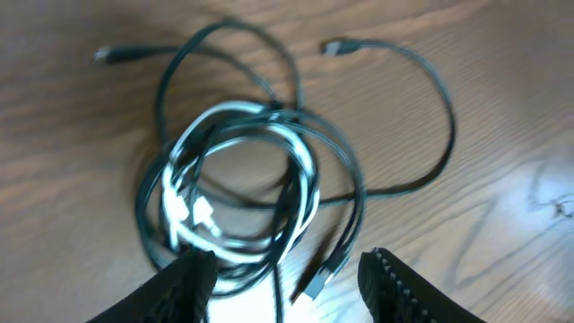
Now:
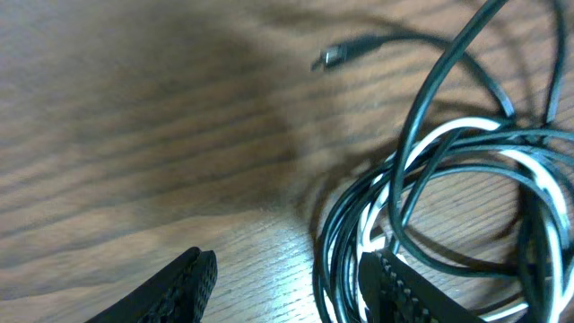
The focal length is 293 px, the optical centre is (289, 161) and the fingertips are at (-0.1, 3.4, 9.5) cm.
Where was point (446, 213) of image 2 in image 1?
[239, 171]
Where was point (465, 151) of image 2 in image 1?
[240, 127]
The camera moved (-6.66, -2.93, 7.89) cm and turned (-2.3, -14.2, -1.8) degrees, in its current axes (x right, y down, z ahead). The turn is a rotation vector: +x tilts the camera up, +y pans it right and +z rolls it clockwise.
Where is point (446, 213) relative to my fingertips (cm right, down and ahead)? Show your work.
In image 1: (239, 171)
Lens distortion: small
With the camera's turn undone = (239, 171) rotated by (2.3, 14.2, 1.8) degrees = (312, 159)
Parallax in x = 312 − 446 = -134 px
Pixels from centre = 312 − 289 = 23 px
Depth = (focal length × move right − pixels from centre × move ahead) / parallax = (293 × (-6.66) − 23 × 7.89) / (-134) = (-1951.38 − 181.47) / (-134) = -2132.85 / (-134) = 15.9 cm
Right of the camera = (x − centre x) × depth / focal length = (446 − 289) × 15.9 / 293 = 8.5 cm
Down from the camera = (y − centre y) × depth / focal length = (213 − 161) × 15.9 / 293 = 2.8 cm
Offset = (right, down, depth) − fingertips = (8.5, 2.8, 15.9) − (-0.1, 3.4, 9.5) = (8.6, -0.6, 6.4) cm
Would closing now pinch that exact spot? no
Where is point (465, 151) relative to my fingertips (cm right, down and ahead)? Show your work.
In image 1: (240, 127)
Lens distortion: small
With the camera's turn undone = (240, 127) rotated by (2.3, 14.2, 1.8) degrees = (314, 115)
Parallax in x = 314 − 465 = -151 px
Pixels from centre = 314 − 289 = 25 px
Depth = (focal length × move right − pixels from centre × move ahead) / parallax = (293 × (-6.66) − 25 × 7.89) / (-151) = (-1951.38 − 197.25) / (-151) = -2148.63 / (-151) = 14.2 cm
Right of the camera = (x − centre x) × depth / focal length = (465 − 289) × 14.2 / 293 = 8.5 cm
Down from the camera = (y − centre y) × depth / focal length = (151 − 161) × 14.2 / 293 = -0.5 cm
Offset = (right, down, depth) − fingertips = (8.5, -0.5, 14.2) − (-0.1, 3.4, 9.5) = (8.6, -3.9, 4.7) cm
Would closing now pinch that exact spot? no
